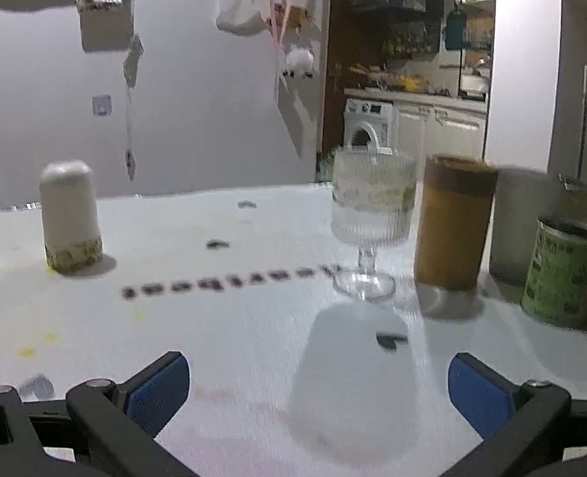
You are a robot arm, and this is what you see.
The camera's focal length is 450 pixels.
The distance between the lens and the spot at pixel (420, 79) is one hundred eighteen inches.
A straight line from the spot at pixel (510, 0) to the spot at pixel (203, 353) would be eighty-five inches long.
Of the spot at pixel (91, 210) and the spot at pixel (203, 353), the lower depth value goes to the spot at pixel (203, 353).
The z-distance from the camera to the spot at pixel (139, 238) is twenty inches.
The straight-line distance between the spot at pixel (456, 296) and the spot at pixel (67, 372) is thirteen inches.
As for the spot at pixel (456, 296) and the spot at pixel (510, 0), the farther away is the spot at pixel (510, 0).
The image puts the spot at pixel (67, 372) at a depth of ten inches.
